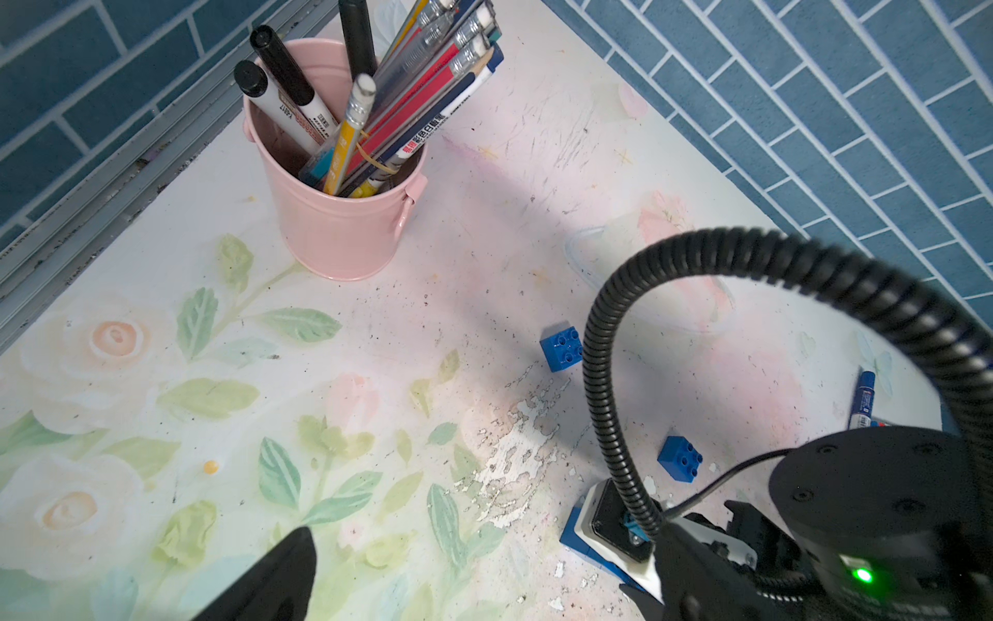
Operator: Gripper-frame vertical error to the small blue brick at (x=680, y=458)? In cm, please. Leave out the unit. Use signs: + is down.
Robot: 18.1
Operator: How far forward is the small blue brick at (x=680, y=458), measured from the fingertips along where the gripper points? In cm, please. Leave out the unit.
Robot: 20.1
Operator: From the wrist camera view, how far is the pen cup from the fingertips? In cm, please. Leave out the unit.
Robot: 18.8
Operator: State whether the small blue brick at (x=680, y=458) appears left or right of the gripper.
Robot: right
